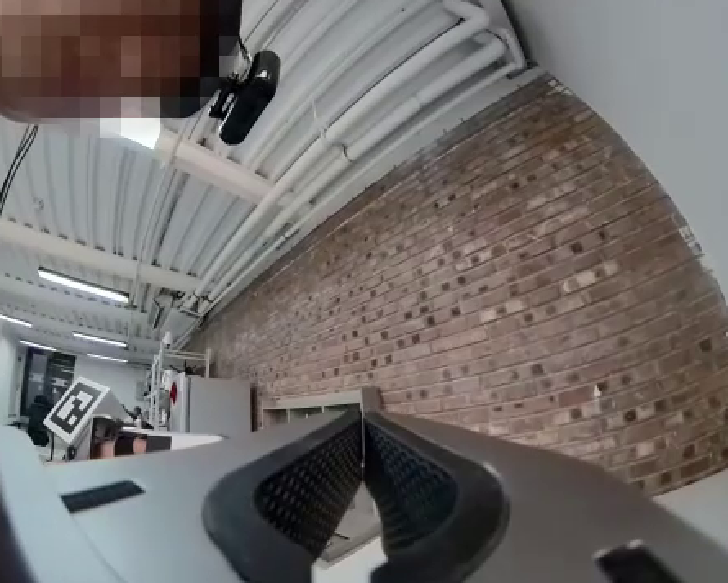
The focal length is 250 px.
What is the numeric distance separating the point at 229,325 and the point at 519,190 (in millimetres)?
2896

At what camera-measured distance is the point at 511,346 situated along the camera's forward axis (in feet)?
2.585

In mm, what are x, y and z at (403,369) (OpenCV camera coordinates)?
(174, 343, 1056)

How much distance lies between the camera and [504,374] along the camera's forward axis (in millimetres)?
779

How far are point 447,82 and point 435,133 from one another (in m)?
0.342

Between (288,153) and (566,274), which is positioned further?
(288,153)

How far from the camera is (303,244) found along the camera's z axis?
1.886 metres

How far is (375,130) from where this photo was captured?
114.3 centimetres

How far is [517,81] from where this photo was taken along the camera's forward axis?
949 mm

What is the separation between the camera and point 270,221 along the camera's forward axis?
67.10 inches

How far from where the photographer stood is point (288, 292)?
6.111 feet

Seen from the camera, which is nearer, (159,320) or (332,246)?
(332,246)

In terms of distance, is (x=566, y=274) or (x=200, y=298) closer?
(x=566, y=274)

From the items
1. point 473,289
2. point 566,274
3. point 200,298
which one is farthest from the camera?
point 200,298

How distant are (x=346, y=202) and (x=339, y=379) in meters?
1.149

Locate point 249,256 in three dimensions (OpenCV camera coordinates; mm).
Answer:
(-967, -298, 1960)

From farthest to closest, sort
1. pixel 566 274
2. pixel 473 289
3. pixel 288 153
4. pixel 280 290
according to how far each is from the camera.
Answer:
pixel 280 290, pixel 288 153, pixel 473 289, pixel 566 274

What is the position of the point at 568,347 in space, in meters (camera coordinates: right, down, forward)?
(0.662, 0.183, 0.659)

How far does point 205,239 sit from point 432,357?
7.972 feet

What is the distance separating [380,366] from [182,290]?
2.915 metres

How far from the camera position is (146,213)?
180.0 centimetres

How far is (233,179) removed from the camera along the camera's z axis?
1.532m

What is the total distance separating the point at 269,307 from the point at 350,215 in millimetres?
1065
